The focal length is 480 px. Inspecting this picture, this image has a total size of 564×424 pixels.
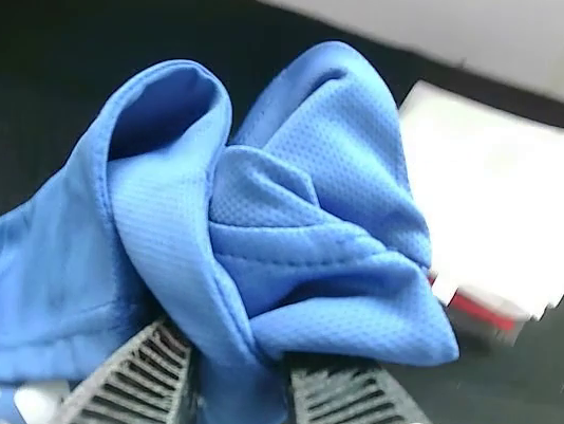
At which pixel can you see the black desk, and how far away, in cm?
(11, 103), 39.6 cm

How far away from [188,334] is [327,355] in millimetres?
32

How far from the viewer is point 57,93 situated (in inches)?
16.03

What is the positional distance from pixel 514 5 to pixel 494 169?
15.6 centimetres

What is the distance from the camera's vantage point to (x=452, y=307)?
0.391 m

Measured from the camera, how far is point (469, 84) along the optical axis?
489 mm

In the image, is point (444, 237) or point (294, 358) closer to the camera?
point (294, 358)

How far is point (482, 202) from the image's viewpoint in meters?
0.373

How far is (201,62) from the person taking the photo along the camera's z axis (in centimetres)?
44.6

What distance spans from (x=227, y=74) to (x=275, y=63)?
48 mm

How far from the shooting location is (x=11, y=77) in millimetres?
405

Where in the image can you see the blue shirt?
(275, 229)

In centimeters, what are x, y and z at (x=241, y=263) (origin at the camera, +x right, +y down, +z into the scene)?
(-1.0, 1.2, 11.2)

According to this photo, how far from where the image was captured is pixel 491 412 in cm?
36.8

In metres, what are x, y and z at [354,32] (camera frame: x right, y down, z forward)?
(0.072, -0.180, 0.491)

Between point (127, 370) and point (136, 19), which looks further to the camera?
point (136, 19)

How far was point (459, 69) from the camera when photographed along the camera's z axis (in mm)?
495

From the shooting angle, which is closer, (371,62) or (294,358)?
(294,358)

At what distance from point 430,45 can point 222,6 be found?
20.8 cm
